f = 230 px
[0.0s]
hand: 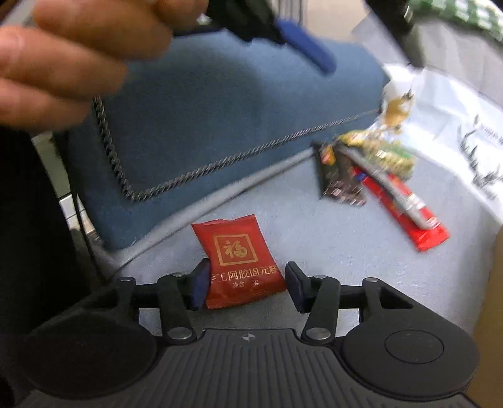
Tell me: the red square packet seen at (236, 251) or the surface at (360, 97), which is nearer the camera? red square packet seen at (236, 251)
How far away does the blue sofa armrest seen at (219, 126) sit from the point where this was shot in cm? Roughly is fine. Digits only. 20
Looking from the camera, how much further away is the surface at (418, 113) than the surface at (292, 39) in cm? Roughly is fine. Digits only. 28
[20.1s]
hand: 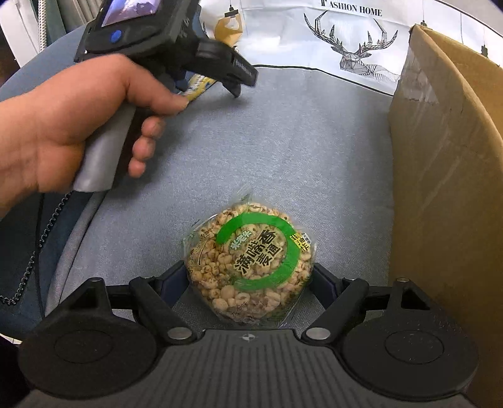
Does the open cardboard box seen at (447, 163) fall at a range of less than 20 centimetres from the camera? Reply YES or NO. YES
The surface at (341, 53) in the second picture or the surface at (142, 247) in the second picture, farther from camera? surface at (341, 53) in the second picture
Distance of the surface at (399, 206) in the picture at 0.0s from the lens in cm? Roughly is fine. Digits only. 22
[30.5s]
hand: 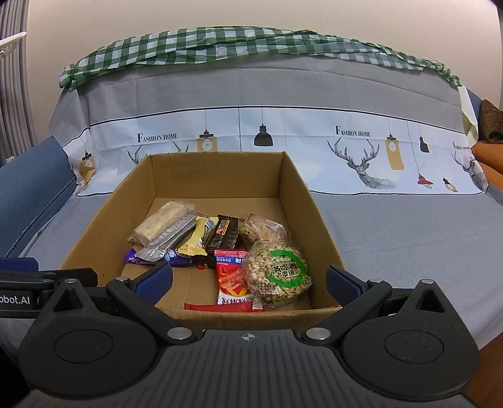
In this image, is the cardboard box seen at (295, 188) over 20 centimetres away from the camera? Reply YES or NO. YES
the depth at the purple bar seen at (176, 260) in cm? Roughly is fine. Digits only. 32
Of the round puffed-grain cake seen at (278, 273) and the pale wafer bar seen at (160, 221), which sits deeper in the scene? pale wafer bar
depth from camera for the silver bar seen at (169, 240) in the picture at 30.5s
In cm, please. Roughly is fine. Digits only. 34
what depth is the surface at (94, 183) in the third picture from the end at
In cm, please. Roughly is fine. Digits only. 14
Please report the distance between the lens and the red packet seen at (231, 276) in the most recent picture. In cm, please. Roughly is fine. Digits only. 29
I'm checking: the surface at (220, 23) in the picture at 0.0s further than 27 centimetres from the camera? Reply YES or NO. NO
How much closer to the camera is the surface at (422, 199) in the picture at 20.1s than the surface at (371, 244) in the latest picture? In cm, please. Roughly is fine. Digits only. 28
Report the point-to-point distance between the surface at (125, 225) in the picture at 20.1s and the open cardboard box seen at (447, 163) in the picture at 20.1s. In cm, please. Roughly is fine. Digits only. 25
